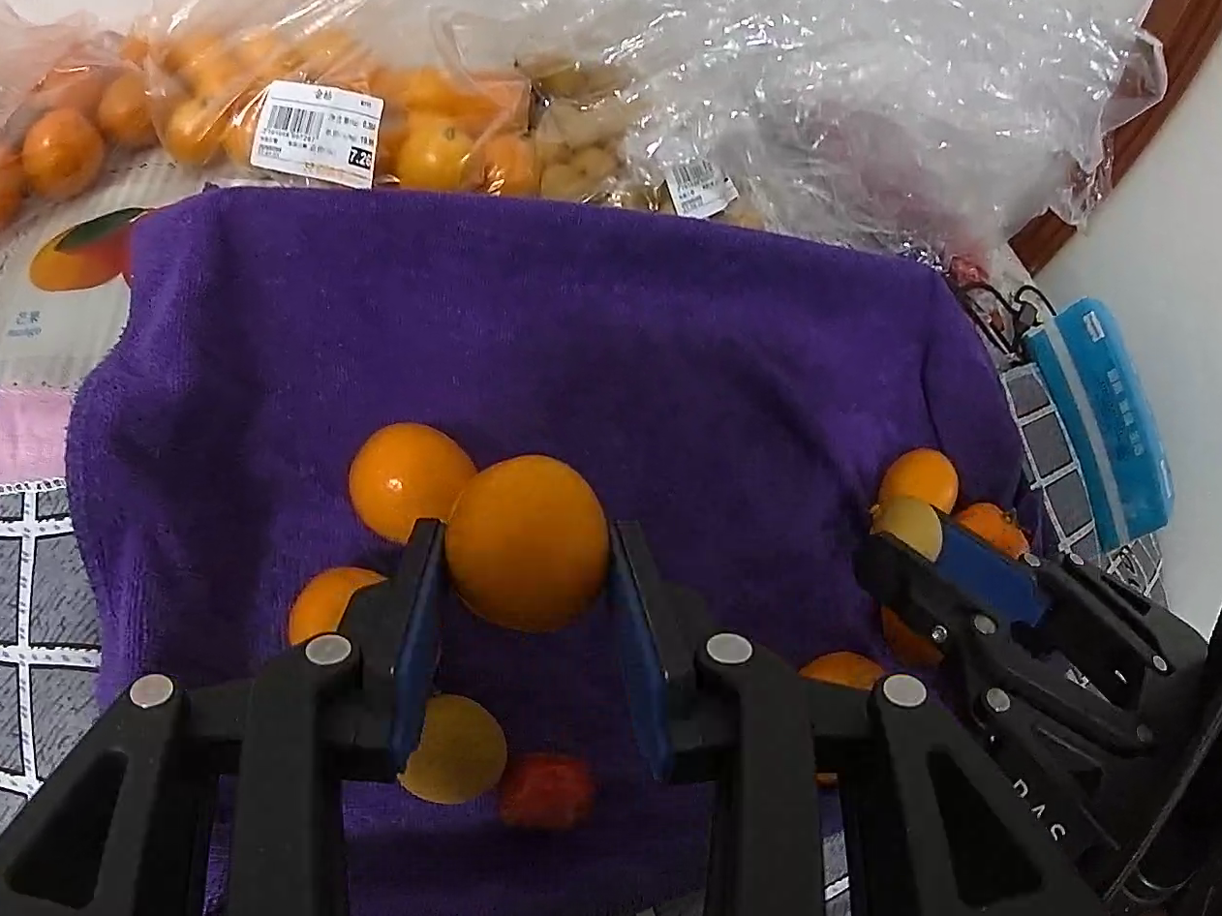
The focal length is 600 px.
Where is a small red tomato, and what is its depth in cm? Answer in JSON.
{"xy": [548, 790], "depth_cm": 11.5}
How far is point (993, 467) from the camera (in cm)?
20.7
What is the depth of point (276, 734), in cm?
5.8
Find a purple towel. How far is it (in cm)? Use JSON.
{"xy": [737, 383], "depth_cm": 21.8}
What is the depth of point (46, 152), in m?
0.176
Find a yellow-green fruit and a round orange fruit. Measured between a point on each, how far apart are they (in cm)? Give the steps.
Yellow-green fruit: at (457, 760), depth ≈ 11.3 cm
Round orange fruit: at (527, 541), depth ≈ 10.3 cm
Offset across the image ≈ 5.8 cm
Depth offset = 11.3 - 10.3 = 1.0 cm
Total distance = √(offset across the image² + depth offset²) = √(5.8² + 1.0²) = 5.9 cm
